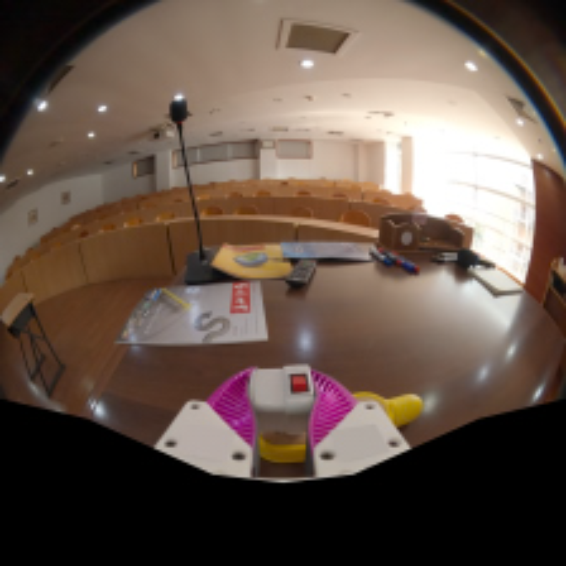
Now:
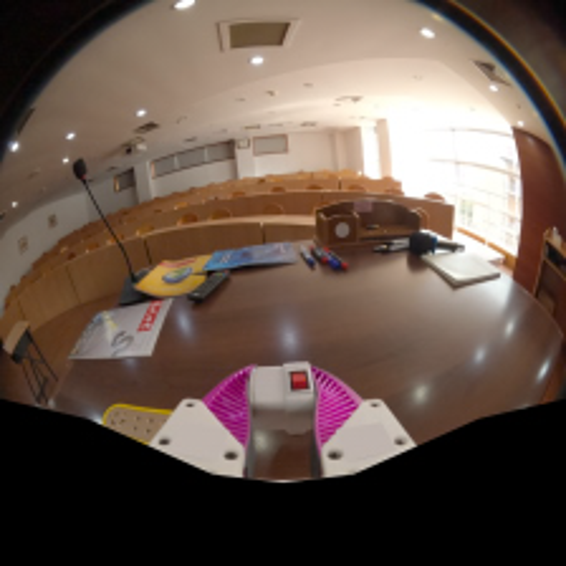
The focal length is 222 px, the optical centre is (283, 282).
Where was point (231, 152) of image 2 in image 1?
[254, 152]
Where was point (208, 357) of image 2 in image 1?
[343, 339]
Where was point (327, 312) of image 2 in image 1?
[423, 304]
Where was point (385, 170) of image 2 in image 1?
[406, 186]
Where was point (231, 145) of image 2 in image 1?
[255, 144]
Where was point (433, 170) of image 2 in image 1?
[452, 191]
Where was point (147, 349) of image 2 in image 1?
[260, 333]
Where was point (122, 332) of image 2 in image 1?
[207, 313]
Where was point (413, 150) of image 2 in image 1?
[434, 169]
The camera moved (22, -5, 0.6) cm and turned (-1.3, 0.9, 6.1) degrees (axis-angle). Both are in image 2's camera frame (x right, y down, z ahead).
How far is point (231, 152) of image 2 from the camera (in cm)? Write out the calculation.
In image 1: (254, 152)
Lens distortion: too large to triangulate
Depth ≈ 604.4 cm
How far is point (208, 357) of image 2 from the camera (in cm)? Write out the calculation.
In image 1: (343, 339)
Lens distortion: too large to triangulate
Depth ≈ 33.2 cm
